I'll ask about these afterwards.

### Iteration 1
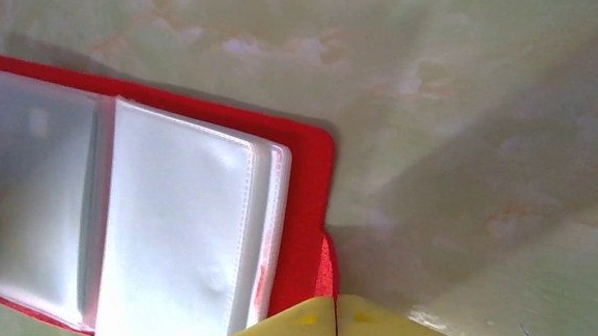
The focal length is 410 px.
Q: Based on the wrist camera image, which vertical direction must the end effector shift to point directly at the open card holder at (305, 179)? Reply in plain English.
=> Direction: up.

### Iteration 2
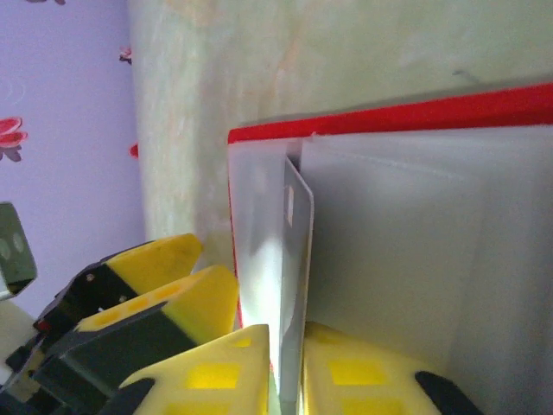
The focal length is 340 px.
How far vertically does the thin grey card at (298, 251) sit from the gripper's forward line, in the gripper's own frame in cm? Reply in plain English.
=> Around 0.7 centimeters up, I think.

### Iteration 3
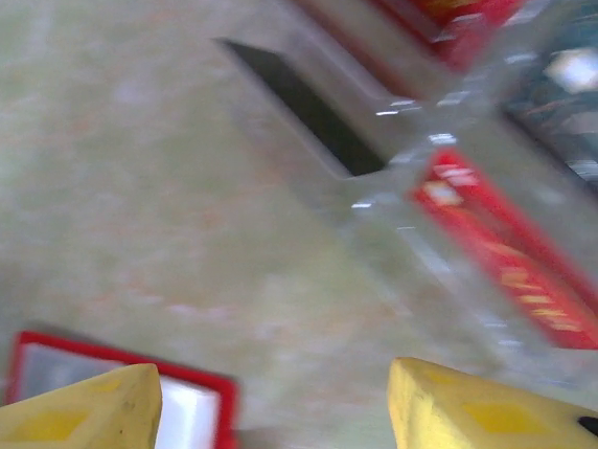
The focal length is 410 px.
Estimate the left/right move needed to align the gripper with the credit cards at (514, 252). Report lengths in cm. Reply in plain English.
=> My estimate is 8.9 centimeters to the right.

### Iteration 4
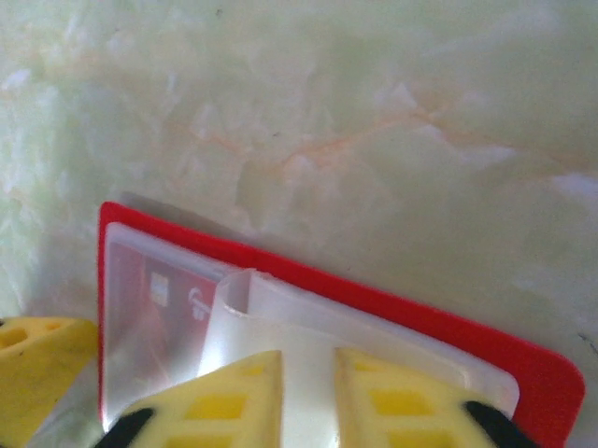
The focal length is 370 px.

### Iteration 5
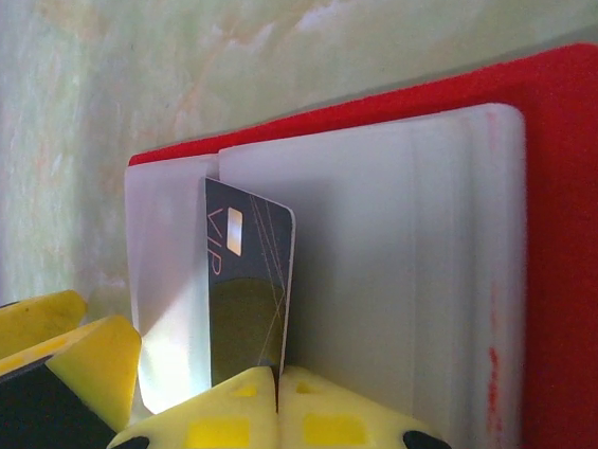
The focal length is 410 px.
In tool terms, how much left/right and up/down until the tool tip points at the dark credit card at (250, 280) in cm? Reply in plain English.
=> About 0.6 centimeters to the left and 1.7 centimeters up.
